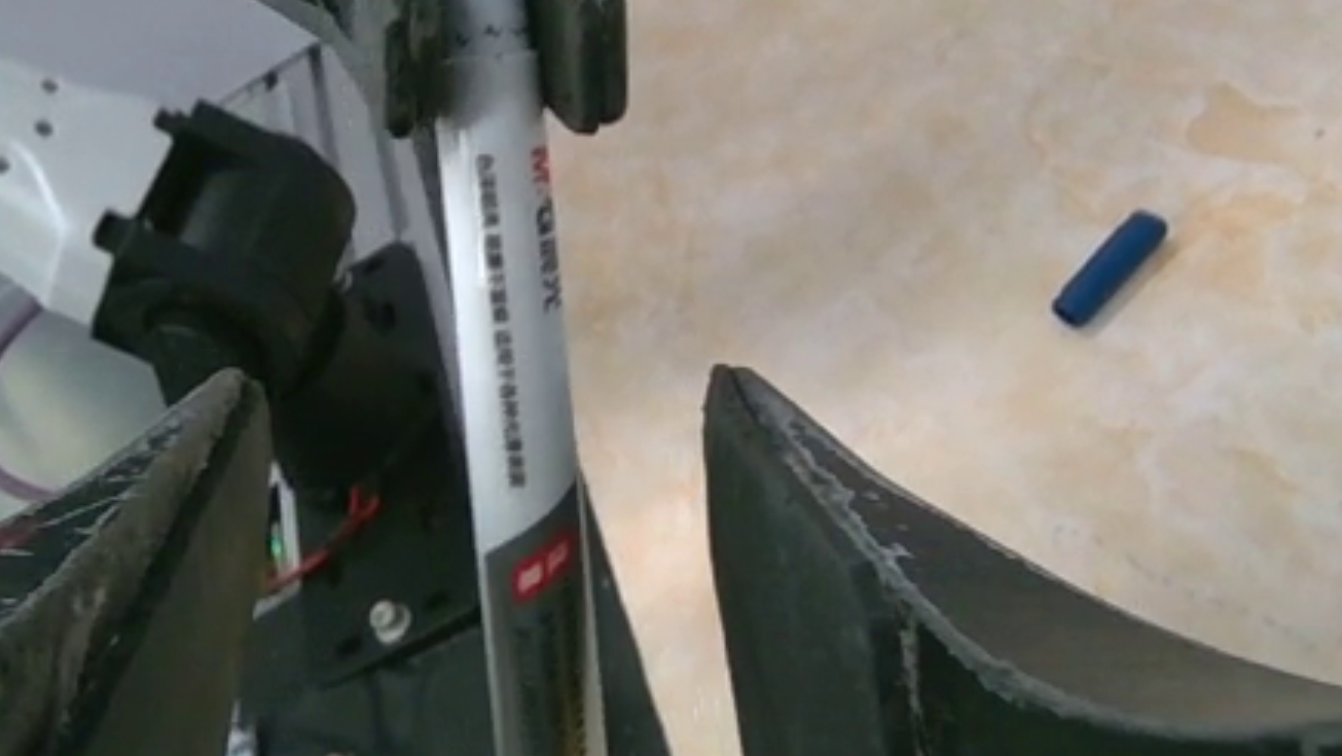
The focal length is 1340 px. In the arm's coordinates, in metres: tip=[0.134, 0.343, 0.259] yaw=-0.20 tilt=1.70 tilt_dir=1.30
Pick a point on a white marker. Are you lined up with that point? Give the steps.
White marker: pixel (501, 251)
Where the gripper would land if lowered vertically: below the picture
Error right in the picture ≈ 0.018 m
Error up in the picture ≈ -0.012 m (as if seen from straight overhead; perspective puts the point's pixel above the landing spot)
Picture right, in the arm's axes = (cos(yaw), sin(yaw)) = (cos(-0.20), sin(-0.20)) = (0.980, -0.199)
Picture up, in the arm's axes = (-sin(yaw), cos(yaw)) = (0.199, 0.980)
Move = error right * picture right + error up * picture up = 0.018 * (0.980, -0.199) + (-0.012) * (0.199, 0.980) = (0.015, -0.015) m
Goal = tip + move = (0.134, 0.343) + (0.015, -0.015) = (0.149, 0.328) m
Distance to move = sqrt(0.015^2 + (-0.015)^2) = 0.021 m
Lined up (within 0.02 m)? 0.021 >= 0.02, so no
